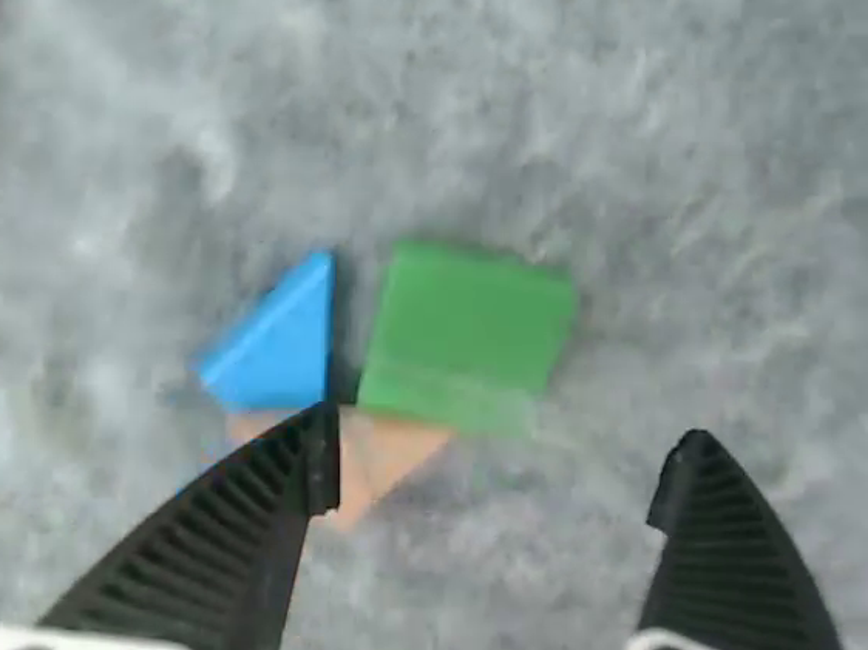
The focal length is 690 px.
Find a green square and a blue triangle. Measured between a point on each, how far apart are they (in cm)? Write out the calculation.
Green square: at (465, 331), depth ≈ 13.2 cm
Blue triangle: at (275, 346), depth ≈ 13.3 cm
Gap across the image ≈ 3.6 cm
Depth gap = 13.3 - 13.2 = 0.1 cm
Distance = √(gap across the image² + depth gap²) = √(3.6² + 0.1²) = 3.6 cm
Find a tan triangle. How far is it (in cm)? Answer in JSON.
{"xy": [383, 460], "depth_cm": 14.3}
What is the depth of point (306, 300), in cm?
13.0
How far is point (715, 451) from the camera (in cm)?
11.2
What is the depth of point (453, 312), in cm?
13.1
